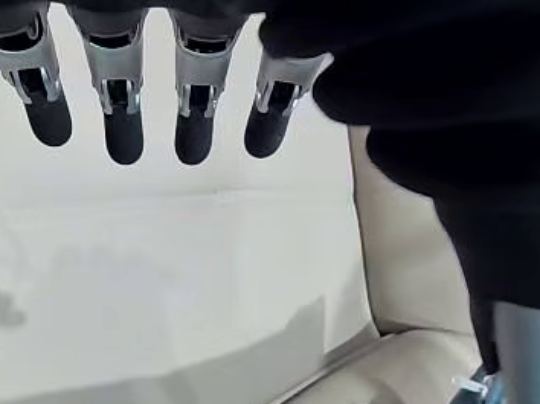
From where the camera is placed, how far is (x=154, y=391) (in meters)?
0.327

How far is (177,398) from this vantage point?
0.341 metres

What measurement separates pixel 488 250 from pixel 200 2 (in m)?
0.062

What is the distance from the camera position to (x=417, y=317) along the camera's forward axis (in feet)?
2.025

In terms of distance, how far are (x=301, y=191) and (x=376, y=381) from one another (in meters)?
0.210

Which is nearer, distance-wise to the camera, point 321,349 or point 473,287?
point 473,287

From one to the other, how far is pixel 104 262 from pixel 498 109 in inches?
11.23

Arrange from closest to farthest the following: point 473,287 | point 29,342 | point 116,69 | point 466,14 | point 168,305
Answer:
1. point 466,14
2. point 473,287
3. point 116,69
4. point 29,342
5. point 168,305

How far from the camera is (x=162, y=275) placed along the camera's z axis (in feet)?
1.131

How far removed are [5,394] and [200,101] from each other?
0.203 metres

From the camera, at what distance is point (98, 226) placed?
0.980 feet

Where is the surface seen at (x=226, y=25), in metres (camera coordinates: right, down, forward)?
(-0.011, -0.043, 0.113)

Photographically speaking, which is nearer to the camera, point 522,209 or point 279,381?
point 522,209

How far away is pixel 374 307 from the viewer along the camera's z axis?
2.092 feet

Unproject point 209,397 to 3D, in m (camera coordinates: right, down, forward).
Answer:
(-0.050, 0.160, 0.368)

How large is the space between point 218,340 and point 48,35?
0.316 meters

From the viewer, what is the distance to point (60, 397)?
0.867 feet

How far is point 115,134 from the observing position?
0.165 metres

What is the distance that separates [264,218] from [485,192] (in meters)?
0.397

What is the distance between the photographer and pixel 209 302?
385 mm

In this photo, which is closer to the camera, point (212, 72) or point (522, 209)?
point (522, 209)

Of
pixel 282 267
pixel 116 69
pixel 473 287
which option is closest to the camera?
pixel 473 287

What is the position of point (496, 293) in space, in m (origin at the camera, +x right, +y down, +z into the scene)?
(0.035, 0.014, 0.076)
